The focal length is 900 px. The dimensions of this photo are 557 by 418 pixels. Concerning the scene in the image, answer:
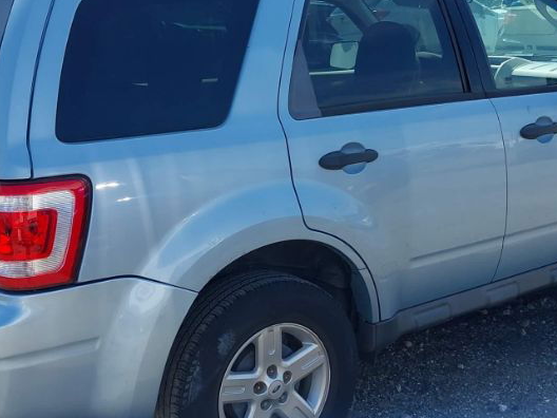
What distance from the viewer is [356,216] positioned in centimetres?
336

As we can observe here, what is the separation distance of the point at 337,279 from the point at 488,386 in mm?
1109

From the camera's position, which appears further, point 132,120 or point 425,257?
point 425,257

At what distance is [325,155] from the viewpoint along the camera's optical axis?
3.28 meters

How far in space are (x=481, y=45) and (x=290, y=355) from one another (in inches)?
63.8

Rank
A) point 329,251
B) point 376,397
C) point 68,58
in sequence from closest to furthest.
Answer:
1. point 68,58
2. point 329,251
3. point 376,397

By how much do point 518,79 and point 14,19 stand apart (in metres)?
2.24

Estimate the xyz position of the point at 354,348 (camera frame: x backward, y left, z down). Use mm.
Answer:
(-3489, -297, 543)

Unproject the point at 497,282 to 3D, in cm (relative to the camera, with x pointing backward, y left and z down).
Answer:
(-401, -97, 33)

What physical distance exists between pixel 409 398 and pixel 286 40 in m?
1.77

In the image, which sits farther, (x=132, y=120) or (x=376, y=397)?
(x=376, y=397)

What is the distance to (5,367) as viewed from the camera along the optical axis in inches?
109

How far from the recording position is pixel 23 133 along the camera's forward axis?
275 cm

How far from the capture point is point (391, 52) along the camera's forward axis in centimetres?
365

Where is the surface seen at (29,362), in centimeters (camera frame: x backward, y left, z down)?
(-277, 77, 47)

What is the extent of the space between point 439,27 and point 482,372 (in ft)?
5.40

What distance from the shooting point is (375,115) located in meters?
3.49

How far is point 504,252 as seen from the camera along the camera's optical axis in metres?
3.98

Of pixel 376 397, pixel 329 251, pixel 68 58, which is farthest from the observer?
pixel 376 397

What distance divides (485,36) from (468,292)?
1143 millimetres

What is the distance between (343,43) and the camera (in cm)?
351

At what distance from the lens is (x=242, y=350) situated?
317 cm

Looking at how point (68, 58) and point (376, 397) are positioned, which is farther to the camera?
point (376, 397)
